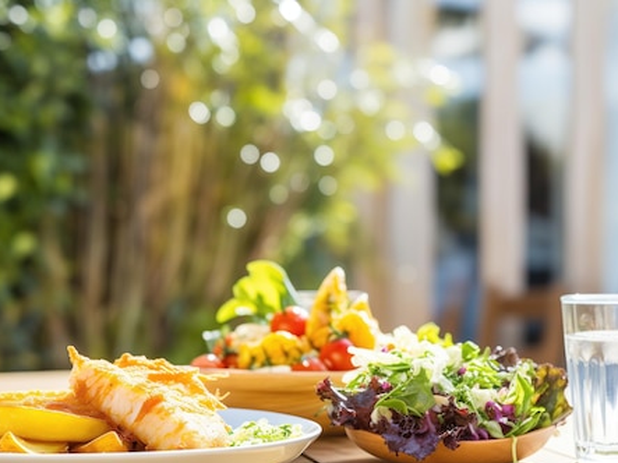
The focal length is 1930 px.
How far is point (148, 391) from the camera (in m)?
1.15
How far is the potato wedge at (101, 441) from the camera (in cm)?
115.0
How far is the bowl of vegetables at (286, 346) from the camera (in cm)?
140.7
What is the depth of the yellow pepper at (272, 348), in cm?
140.6
